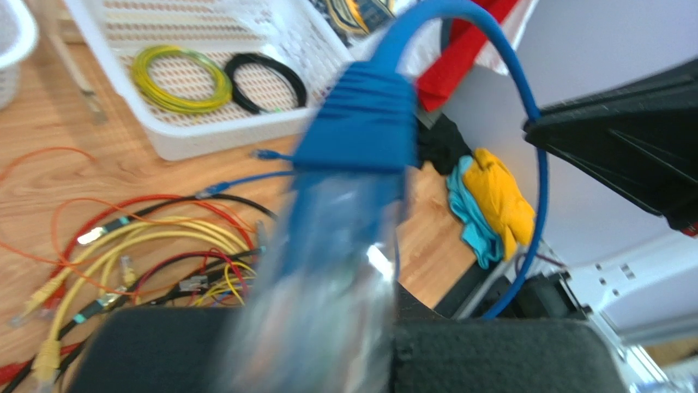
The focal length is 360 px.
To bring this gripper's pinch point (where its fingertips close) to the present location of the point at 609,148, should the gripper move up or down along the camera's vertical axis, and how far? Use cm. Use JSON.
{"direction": "up", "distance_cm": 4.5}

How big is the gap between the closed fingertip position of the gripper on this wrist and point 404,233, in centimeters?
44.0

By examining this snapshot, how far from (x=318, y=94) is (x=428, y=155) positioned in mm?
247

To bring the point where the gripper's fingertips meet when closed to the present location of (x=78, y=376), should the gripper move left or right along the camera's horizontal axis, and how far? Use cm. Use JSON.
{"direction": "left", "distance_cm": 2.3}

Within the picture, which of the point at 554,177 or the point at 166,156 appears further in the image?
the point at 554,177

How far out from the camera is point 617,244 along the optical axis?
0.691m

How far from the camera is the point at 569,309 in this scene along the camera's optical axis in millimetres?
451

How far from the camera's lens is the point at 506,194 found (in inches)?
25.72

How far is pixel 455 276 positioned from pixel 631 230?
377mm

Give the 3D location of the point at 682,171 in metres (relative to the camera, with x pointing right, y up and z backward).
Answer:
(0.161, 0.014, -0.171)

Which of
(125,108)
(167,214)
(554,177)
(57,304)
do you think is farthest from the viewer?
(554,177)

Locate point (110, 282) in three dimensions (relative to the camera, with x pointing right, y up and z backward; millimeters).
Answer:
(-235, -80, -340)

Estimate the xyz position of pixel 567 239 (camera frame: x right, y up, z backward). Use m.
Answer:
(0.456, -0.084, -0.748)

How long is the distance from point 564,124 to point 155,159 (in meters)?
0.432

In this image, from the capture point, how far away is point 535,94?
2.200ft

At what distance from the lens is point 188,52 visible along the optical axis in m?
0.524

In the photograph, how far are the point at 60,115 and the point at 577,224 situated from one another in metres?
0.872

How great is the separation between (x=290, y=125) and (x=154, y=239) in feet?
0.764

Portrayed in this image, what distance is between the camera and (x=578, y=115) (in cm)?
17.4

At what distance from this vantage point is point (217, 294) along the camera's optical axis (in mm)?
376

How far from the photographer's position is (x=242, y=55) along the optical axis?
1.897 ft

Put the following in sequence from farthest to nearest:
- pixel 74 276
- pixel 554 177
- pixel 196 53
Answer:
pixel 554 177 > pixel 196 53 > pixel 74 276

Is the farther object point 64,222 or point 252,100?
point 252,100

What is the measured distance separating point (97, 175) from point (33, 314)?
0.152 meters

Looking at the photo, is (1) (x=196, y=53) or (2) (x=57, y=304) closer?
(2) (x=57, y=304)

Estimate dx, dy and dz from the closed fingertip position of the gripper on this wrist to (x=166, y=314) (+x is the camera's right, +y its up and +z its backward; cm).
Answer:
(-1.7, 0.8, 11.6)

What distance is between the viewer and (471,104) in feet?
2.481
